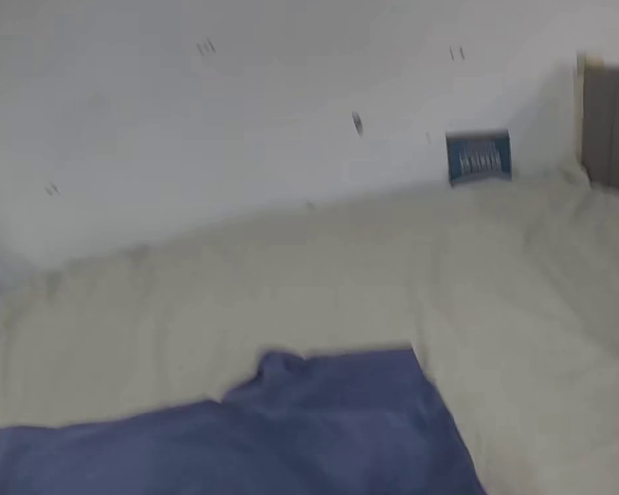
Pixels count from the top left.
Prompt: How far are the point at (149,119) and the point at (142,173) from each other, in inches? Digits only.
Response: 6.1

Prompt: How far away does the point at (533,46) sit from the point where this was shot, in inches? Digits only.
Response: 31.0

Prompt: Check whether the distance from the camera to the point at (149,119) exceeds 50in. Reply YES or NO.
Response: NO

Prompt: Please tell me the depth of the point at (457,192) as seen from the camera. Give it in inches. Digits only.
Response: 32.3

